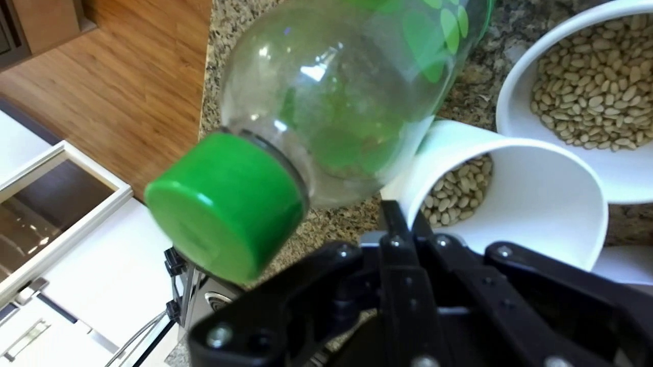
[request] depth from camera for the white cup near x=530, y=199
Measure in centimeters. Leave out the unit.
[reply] 19.8
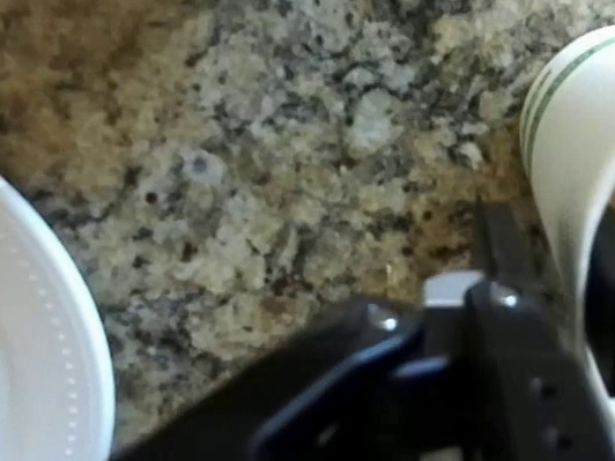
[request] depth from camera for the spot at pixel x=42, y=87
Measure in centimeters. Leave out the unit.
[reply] 23.9
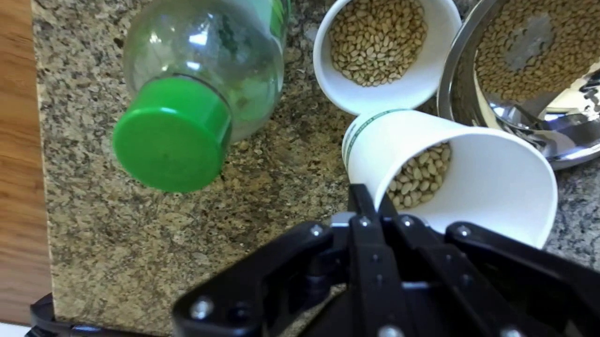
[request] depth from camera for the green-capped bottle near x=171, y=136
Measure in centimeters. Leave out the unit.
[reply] 13.0
